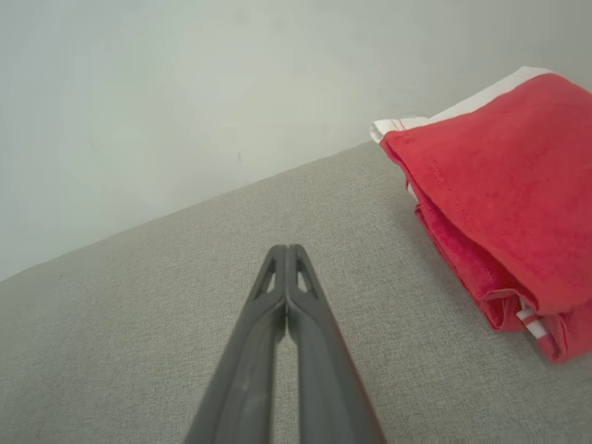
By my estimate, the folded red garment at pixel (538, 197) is 16.0 cm from the camera.
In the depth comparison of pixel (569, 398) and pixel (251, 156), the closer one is pixel (569, 398).
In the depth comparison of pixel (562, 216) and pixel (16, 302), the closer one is pixel (562, 216).
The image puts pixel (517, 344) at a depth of 16.5 cm.
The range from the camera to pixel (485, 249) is 14.9 cm.
